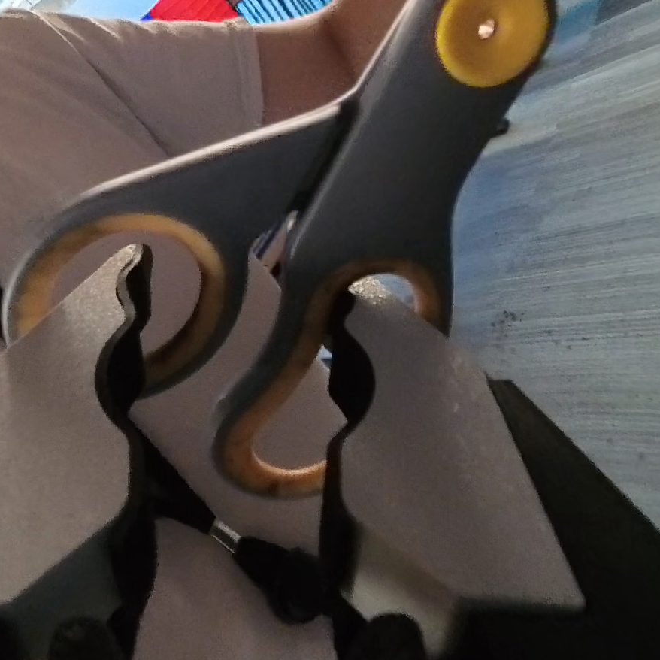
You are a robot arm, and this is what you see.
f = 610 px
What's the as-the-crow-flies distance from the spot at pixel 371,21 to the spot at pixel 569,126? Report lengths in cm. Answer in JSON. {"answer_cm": 230.0}
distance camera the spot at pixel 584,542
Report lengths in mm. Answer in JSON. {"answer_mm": 75}
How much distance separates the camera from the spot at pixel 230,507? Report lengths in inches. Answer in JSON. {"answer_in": 11.7}
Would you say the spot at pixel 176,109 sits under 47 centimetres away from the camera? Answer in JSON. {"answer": true}
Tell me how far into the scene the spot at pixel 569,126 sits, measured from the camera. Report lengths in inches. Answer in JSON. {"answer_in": 96.1}
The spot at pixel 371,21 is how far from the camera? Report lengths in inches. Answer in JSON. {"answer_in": 15.6}
